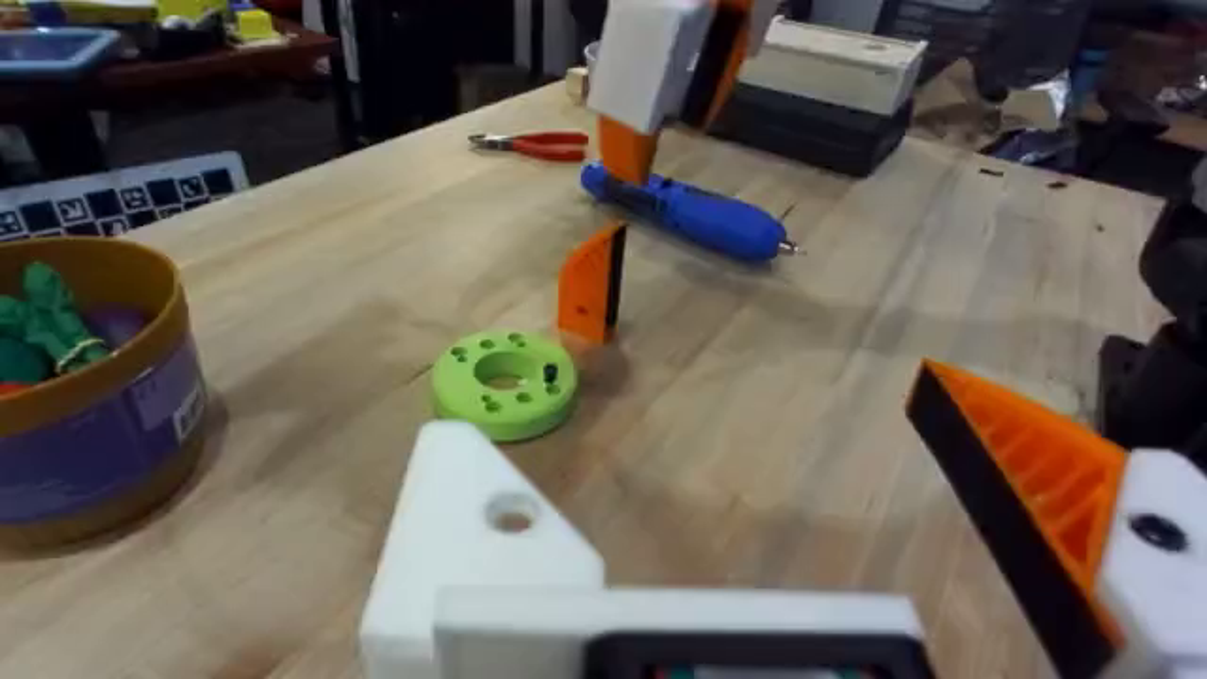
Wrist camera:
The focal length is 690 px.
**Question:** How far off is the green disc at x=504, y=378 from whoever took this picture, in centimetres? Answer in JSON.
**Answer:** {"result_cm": 44.0}

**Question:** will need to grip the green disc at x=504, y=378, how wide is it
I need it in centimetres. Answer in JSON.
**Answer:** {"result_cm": 8.5}

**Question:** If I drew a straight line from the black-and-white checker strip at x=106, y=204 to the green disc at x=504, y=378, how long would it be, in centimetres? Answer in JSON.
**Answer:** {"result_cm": 133.3}

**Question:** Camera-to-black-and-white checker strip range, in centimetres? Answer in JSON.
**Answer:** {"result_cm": 136.1}

